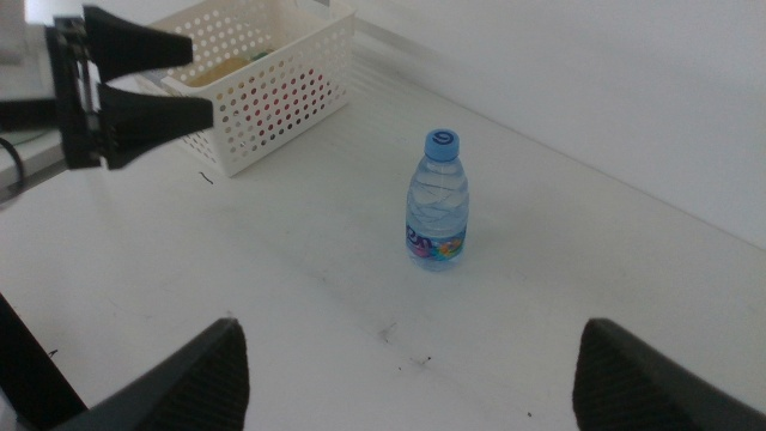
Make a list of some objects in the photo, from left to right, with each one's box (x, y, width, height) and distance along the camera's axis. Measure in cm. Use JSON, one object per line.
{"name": "white plastic basket", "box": [136, 0, 218, 176], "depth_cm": 66.9}
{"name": "clear plastic water bottle", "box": [406, 129, 63, 142], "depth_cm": 51.8}

